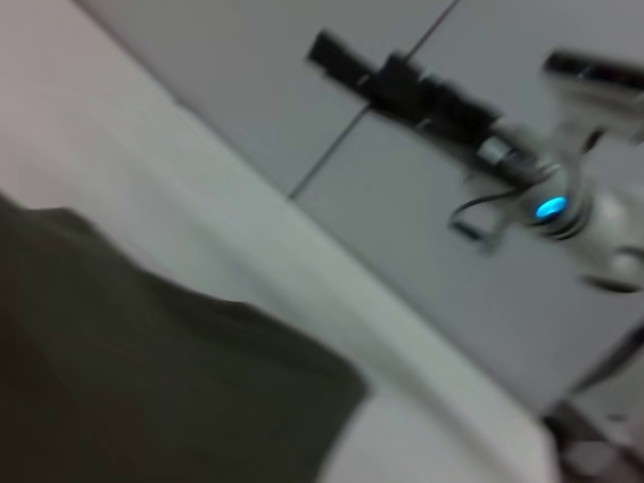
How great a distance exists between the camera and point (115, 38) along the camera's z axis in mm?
894

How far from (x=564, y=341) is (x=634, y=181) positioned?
193 mm

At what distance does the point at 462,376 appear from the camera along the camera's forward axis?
76.2 centimetres

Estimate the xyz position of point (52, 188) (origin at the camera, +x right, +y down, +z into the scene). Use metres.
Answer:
(-0.182, -0.036, 0.468)

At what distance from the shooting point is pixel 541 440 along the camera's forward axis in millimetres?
772

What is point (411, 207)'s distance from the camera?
82.7cm

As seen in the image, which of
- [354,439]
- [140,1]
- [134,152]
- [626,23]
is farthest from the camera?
[140,1]

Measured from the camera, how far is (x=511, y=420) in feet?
2.464

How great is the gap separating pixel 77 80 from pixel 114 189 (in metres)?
0.199

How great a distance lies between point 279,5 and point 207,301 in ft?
1.600

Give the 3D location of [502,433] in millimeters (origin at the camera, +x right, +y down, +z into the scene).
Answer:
(179, 191, 698)

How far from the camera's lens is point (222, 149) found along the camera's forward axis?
83.8 cm

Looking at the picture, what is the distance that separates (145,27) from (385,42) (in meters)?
0.309

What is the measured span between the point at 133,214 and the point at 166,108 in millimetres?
322

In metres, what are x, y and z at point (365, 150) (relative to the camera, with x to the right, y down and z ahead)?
(0.052, -0.109, 0.831)

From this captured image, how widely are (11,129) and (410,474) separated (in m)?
0.374

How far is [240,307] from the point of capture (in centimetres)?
48.8

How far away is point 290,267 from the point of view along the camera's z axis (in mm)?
671

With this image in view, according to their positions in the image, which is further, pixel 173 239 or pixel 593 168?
pixel 593 168

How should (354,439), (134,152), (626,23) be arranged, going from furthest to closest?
(626,23), (134,152), (354,439)

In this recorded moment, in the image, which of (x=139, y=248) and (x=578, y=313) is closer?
(x=139, y=248)

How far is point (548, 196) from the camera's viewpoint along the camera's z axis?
20.01 inches
